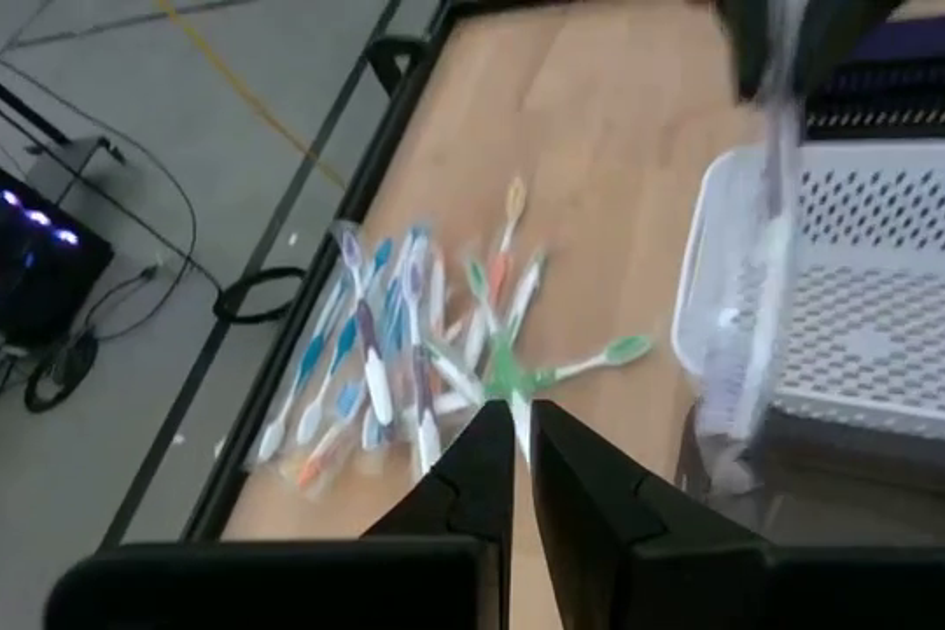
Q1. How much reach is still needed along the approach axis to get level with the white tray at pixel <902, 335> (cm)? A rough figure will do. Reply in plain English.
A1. To be level with the white tray at pixel <902, 335>, the gripper must still advance 20 centimetres.

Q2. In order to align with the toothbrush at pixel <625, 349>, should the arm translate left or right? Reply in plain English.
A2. To reach the toothbrush at pixel <625, 349>, the hand has to go right.

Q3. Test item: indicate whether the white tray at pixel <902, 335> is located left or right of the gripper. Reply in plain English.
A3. Relative to my fingers, the white tray at pixel <902, 335> is on my right.

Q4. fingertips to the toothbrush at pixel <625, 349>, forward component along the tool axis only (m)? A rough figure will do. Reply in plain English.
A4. Depth-wise, along the approach, the toothbrush at pixel <625, 349> lies in front of the fingers by 0.25 metres.

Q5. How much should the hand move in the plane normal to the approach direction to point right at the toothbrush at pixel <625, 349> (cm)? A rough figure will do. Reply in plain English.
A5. To line the gripper up with the toothbrush at pixel <625, 349> in its own frame, it should move 10 centimetres to the right and 9 centimetres down.

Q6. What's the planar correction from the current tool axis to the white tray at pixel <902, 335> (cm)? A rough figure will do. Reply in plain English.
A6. The sideways and vertical offset from the gripper's axis to the white tray at pixel <902, 335> is 24 centimetres to the right and 6 centimetres down.

